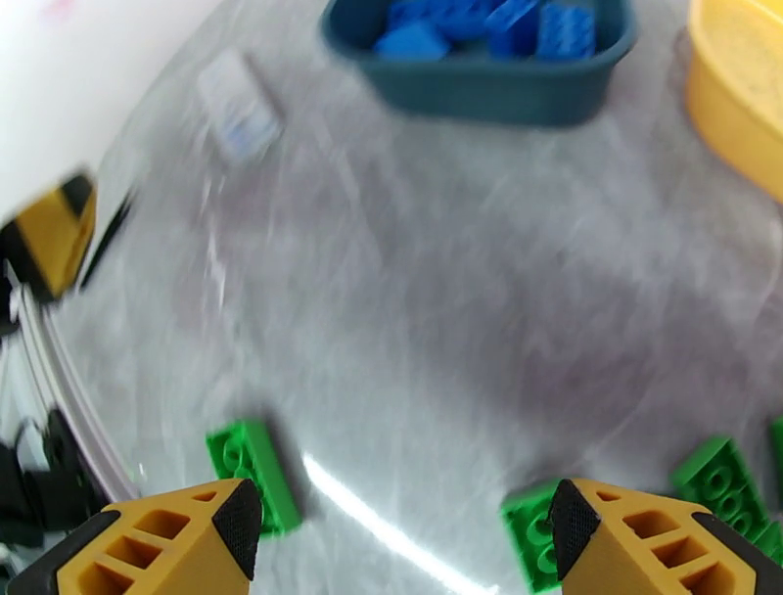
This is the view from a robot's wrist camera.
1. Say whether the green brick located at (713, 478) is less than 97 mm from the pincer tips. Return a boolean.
False
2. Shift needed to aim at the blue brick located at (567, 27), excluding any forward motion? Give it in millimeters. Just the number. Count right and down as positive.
95, -141
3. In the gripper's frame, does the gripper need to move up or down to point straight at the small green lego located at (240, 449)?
down
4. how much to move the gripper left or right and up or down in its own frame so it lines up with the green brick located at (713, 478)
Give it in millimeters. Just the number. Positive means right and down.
137, 44
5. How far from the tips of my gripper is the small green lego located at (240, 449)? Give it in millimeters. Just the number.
135
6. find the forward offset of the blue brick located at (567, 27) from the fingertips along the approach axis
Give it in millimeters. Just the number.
180
